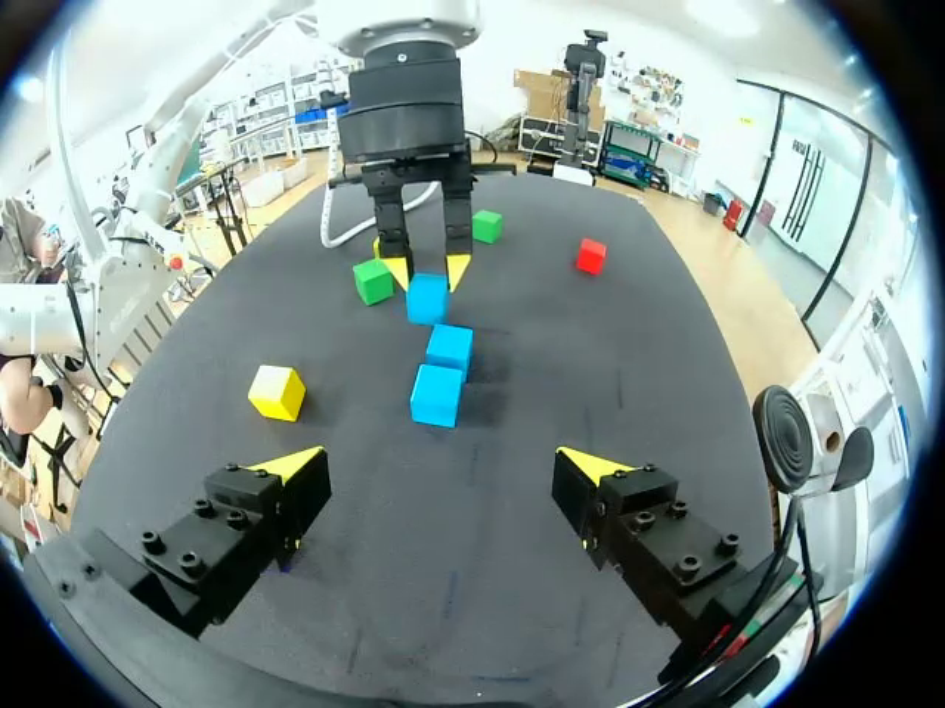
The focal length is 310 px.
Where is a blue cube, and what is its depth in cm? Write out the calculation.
Pixel: (437, 390)
Opposite edges: (431, 423), (440, 368)
Apparent span = √((440 − 431)² + (423 − 368)²) = 56 px
Actual span ≈ 3.8 cm
Depth = focal length × actual span / apparent span = 310 × 3.8 / 56 = 21.0 cm
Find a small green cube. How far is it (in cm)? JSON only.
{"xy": [372, 276], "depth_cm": 27.9}
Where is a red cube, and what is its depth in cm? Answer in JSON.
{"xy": [592, 254], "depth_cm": 32.9}
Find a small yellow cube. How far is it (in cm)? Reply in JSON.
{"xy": [276, 391], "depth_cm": 19.1}
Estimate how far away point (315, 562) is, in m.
0.143
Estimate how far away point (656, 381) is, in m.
0.242
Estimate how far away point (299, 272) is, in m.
0.335
